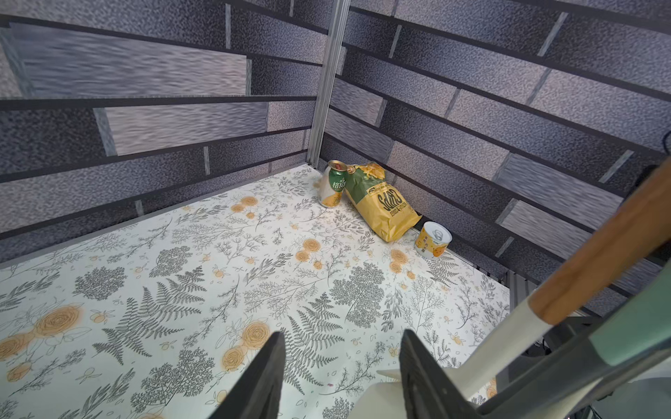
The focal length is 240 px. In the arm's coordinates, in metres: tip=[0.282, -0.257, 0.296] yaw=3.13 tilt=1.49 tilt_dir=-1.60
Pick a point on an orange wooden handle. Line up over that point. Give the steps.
Orange wooden handle: pixel (613, 236)
Where the gripper would land: below the picture
Error right in the picture ~ 0.108 m
Error up in the picture ~ 0.025 m
Picture right, in the arm's axes = (cos(yaw), sin(yaw)) = (cos(3.13), sin(3.13)) = (-1.000, 0.012)
Picture up, in the arm's axes = (-sin(yaw), cos(yaw)) = (-0.012, -1.000)
Move = error right * picture right + error up * picture up = 0.108 * (-1.000, 0.012) + 0.025 * (-0.012, -1.000) = (-0.108, -0.024) m
New position = tip + move = (0.282, -0.257) + (-0.108, -0.024) = (0.174, -0.281) m
Length of the move = sqrt((-0.108)**2 + (-0.024)**2) = 0.111 m
Lined up before the move (within 0.02 m)? 0.111 >= 0.02, so no
